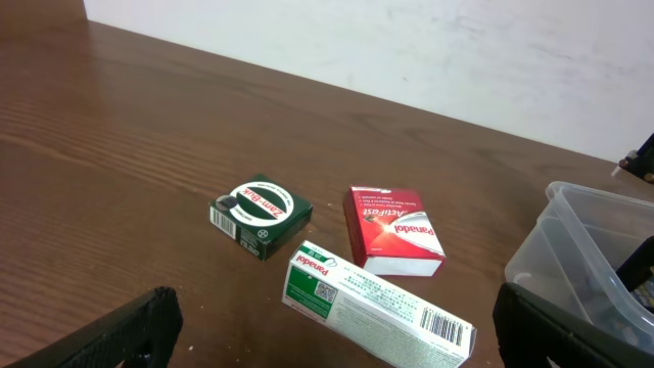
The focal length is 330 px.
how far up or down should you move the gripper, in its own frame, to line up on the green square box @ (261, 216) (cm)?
The TCP, moving up or down in the gripper frame to center on the green square box @ (261, 216), needs to go 7.3 cm down.
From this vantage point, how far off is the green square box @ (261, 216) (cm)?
The green square box @ (261, 216) is at a depth of 27.7 cm.
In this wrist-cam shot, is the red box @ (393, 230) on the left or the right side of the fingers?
Horizontally, the red box @ (393, 230) is offset from the gripper to the right.
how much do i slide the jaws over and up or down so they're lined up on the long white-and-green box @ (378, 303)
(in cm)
Centering the claw on the long white-and-green box @ (378, 303) means moving it 3.1 cm to the right and 8.4 cm down.
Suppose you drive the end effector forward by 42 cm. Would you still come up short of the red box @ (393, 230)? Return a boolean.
False
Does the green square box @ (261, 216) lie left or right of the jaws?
Relative to the gripper, the green square box @ (261, 216) is on the left.
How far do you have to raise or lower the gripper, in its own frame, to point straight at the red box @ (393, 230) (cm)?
The up/down move of the end effector in its own frame that lines it up with the red box @ (393, 230) is 9.1 cm down.
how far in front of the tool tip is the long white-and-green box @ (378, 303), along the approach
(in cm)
In the gripper's forward direction, the gap from the tips to the long white-and-green box @ (378, 303) measures 8.2 cm.
